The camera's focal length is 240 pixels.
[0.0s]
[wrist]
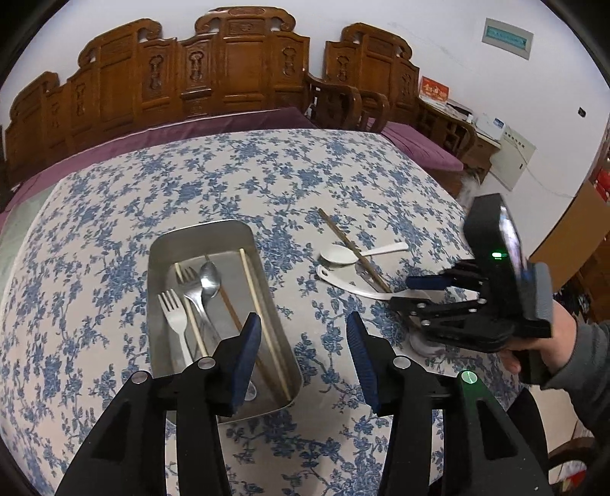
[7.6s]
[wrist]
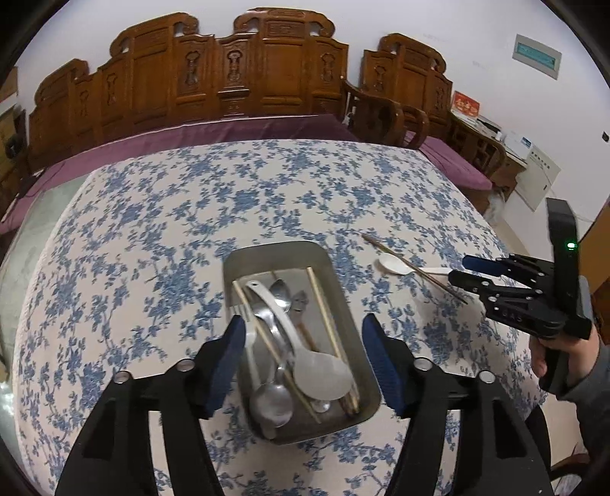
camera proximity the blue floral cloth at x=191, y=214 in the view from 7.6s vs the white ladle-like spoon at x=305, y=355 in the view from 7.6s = the white ladle-like spoon
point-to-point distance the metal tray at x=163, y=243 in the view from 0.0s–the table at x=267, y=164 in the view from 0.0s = 29.6 cm
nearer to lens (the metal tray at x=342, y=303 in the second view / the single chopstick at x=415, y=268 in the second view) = the metal tray
